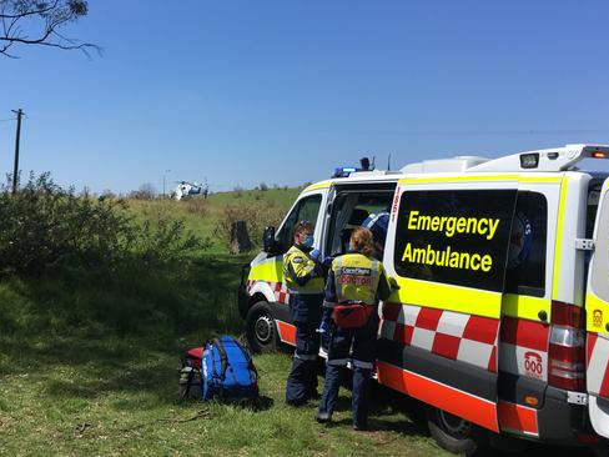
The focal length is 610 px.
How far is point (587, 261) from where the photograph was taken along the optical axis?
12.7ft

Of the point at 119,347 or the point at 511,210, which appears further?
the point at 119,347

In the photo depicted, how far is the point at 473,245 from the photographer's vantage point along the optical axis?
454 centimetres

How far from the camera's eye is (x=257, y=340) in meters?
7.82

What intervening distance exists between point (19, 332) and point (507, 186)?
6939 mm

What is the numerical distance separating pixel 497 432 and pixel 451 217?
157 cm

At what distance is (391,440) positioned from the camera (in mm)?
5215

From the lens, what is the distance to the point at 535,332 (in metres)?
4.02

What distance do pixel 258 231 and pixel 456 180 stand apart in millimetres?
15887

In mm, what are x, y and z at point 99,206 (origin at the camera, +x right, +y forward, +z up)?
(-3969, 11632, 422)

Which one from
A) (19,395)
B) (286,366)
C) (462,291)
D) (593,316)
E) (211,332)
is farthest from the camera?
(211,332)

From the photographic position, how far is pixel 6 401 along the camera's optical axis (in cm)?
574

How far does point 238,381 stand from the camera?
19.2ft

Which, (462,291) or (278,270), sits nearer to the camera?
(462,291)

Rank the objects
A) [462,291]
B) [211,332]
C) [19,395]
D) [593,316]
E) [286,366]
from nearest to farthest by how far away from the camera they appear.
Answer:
[593,316] → [462,291] → [19,395] → [286,366] → [211,332]

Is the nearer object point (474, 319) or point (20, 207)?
point (474, 319)

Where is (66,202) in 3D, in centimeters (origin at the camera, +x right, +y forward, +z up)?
(-449, 1132, 48)

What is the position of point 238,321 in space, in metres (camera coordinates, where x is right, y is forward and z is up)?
(-1.06, 9.83, -1.50)

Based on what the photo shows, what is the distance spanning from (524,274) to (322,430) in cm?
229

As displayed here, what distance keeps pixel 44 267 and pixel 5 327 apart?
2.13 metres

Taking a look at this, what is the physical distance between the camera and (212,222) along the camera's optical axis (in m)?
26.0

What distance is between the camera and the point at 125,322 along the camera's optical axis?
9461 millimetres

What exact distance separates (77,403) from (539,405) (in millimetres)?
4156
